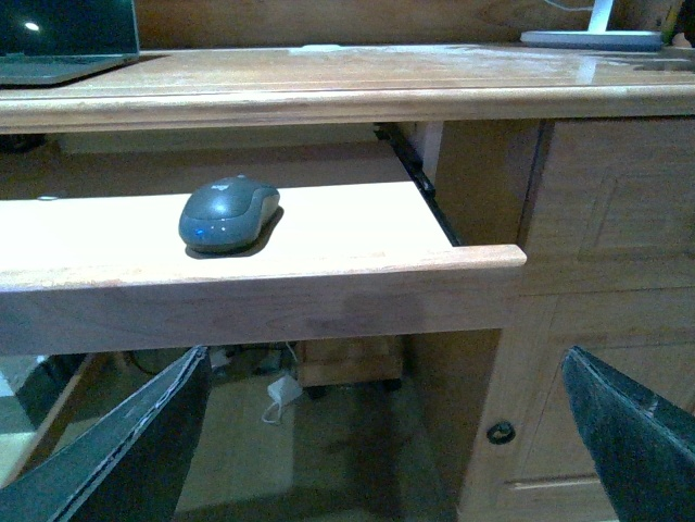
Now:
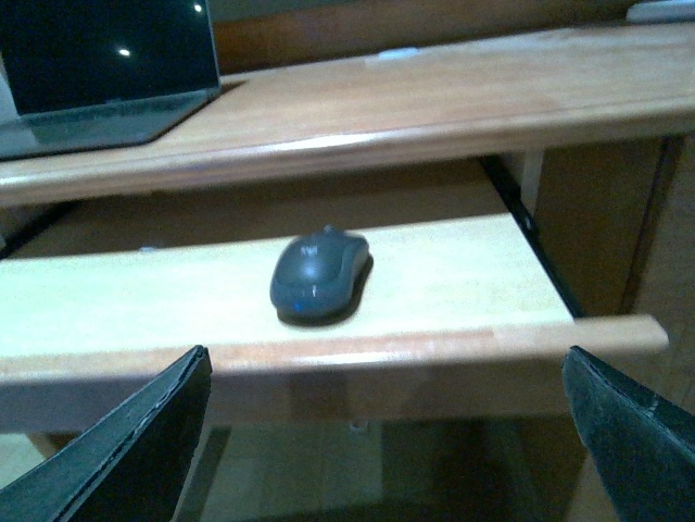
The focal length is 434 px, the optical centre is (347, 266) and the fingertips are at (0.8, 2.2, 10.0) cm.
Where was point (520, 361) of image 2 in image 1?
[407, 275]
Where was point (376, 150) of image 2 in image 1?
[290, 109]
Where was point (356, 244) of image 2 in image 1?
[267, 189]
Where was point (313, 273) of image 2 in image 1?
[222, 208]
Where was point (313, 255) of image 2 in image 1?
[223, 192]
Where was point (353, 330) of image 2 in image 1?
[259, 257]
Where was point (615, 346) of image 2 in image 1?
[484, 263]
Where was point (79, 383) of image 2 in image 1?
out of view
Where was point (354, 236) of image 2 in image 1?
[265, 184]
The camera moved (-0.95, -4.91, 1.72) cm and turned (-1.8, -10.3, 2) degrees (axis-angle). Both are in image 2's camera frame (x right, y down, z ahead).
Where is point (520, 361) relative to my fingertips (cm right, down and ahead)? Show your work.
In image 1: (407, 275)
Lens distortion: small
With the camera's turn undone = (407, 275) rotated by (1.8, 10.3, -2) degrees = (489, 258)
Disparity in y = 258 - 361 = -103 px
Pixels from centre = 258 - 266 = -8 px
Depth = (focal length * move down - pixels from centre * move ahead) / disparity = (434 * (-4.91) - (-8) * 1.72) / (-103) = (-2130.94 - (-13.76)) / (-103) = -2117.18 / (-103) = 20.6 cm
Right of the camera = (x - centre x) * depth / focal length = (520 - 347) * 20.6 / 434 = 8.2 cm
Down from the camera = (y - centre y) * depth / focal length = (361 - 266) * 20.6 / 434 = 4.5 cm
From the fingertips = (right, down, depth) - fingertips = (8.2, 4.5, 20.6) - (0.8, 2.2, 10.0) = (7.4, 2.3, 10.6) cm
Between the fingers? no
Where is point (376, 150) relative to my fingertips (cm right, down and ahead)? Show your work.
In image 1: (290, 109)
Lens distortion: small
With the camera's turn undone = (290, 109) rotated by (1.8, 10.3, -2) degrees = (362, 96)
Disparity in y = 96 - 150 = -54 px
Pixels from centre = 96 - 266 = -170 px
Depth = (focal length * move down - pixels from centre * move ahead) / disparity = (434 * (-4.91) - (-170) * 1.72) / (-54) = (-2130.94 - (-292.4)) / (-54) = -1838.54 / (-54) = 34.0 cm
Right of the camera = (x - centre x) * depth / focal length = (376 - 347) * 34.0 / 434 = 2.3 cm
Down from the camera = (y - centre y) * depth / focal length = (150 - 266) * 34.0 / 434 = -9.1 cm
From the fingertips = (right, down, depth) - fingertips = (2.3, -9.1, 34.0) - (0.8, 2.2, 10.0) = (1.5, -11.3, 24.0) cm
Between the fingers? no
